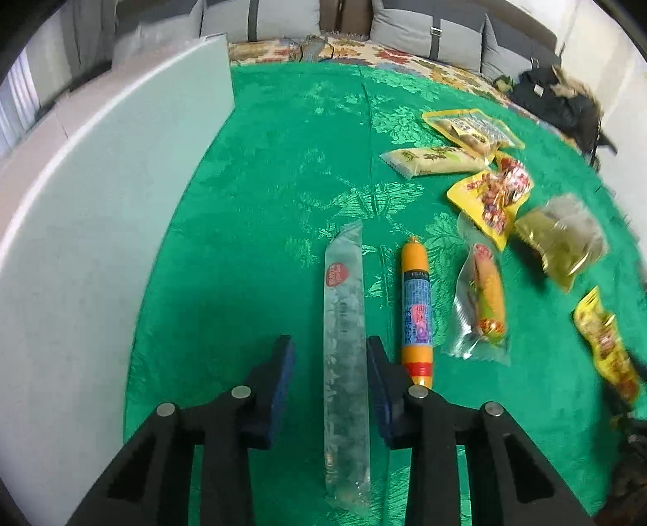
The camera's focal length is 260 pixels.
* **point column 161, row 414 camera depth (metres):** 0.06
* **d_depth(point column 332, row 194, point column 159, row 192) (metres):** 0.04
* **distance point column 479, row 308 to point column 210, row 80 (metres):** 0.28
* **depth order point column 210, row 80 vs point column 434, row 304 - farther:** point column 210, row 80
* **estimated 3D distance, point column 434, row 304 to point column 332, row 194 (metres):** 0.10
